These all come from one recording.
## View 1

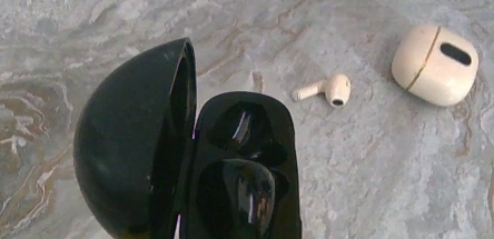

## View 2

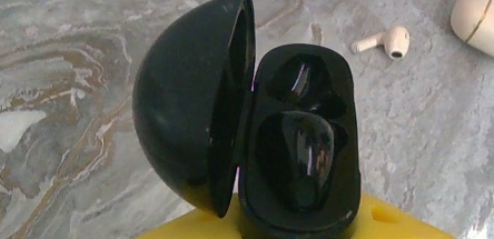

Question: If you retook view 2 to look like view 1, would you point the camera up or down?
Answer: Up.

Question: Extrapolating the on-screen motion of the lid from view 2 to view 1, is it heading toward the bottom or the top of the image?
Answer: The bottom.

